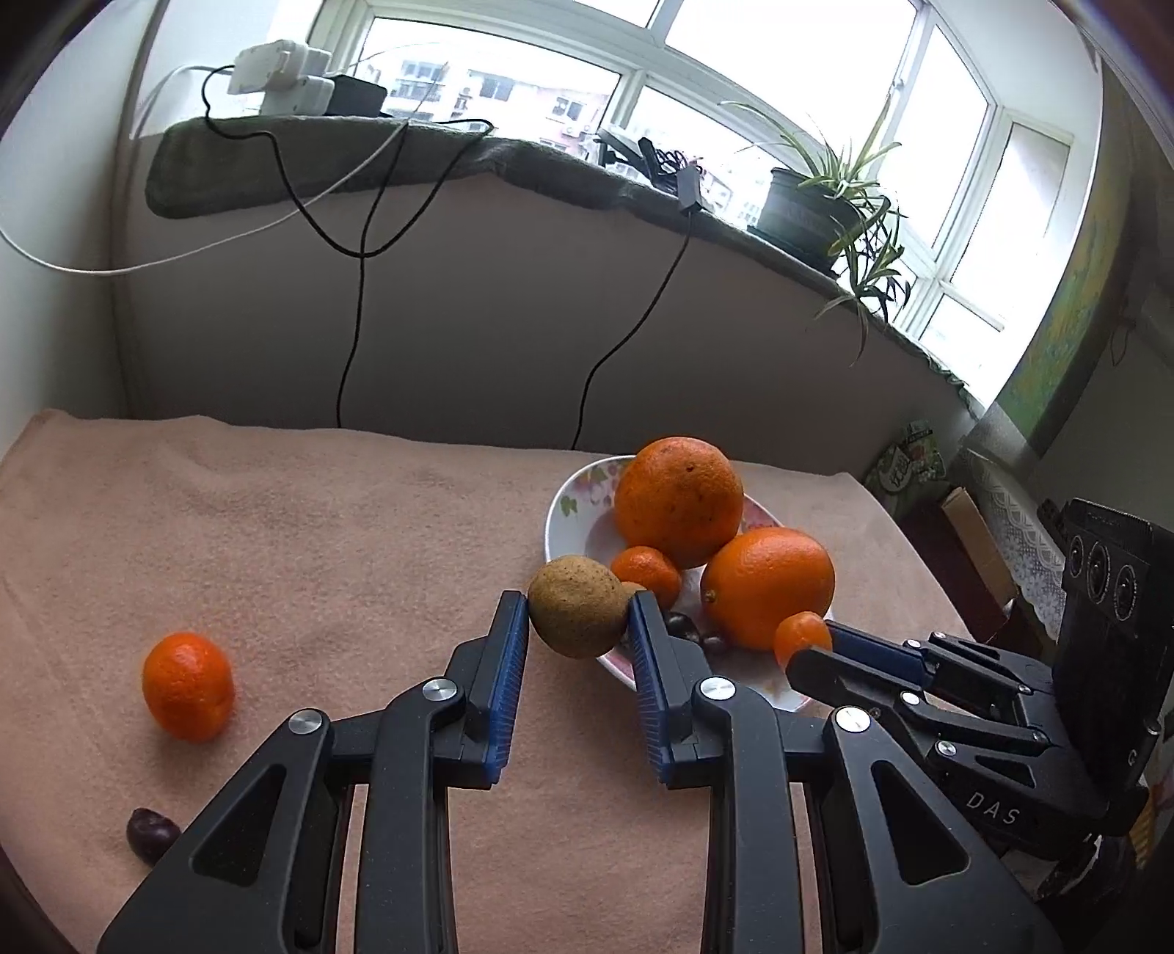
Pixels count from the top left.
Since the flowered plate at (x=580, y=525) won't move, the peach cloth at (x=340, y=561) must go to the right in the image to meet it.
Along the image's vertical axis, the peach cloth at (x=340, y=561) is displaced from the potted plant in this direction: down.
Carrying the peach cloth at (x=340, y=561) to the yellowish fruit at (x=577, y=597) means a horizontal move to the right in the frame.
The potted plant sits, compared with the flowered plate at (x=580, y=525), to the right in the photo.
